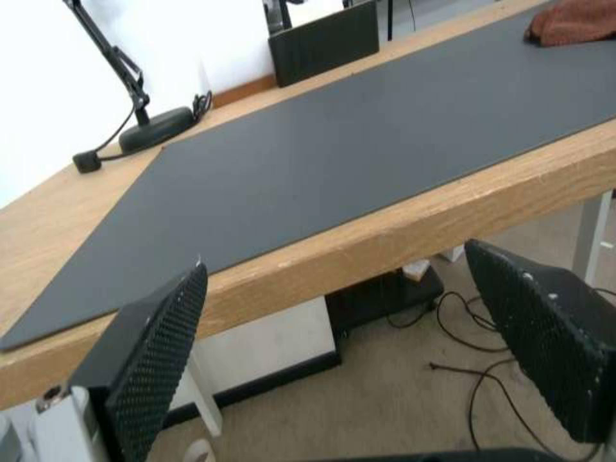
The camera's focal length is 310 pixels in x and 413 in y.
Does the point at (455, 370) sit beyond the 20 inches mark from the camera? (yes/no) yes
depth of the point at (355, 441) The range from the camera to the point at (355, 441) is 36.0 inches.
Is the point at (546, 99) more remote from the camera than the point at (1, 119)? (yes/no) no
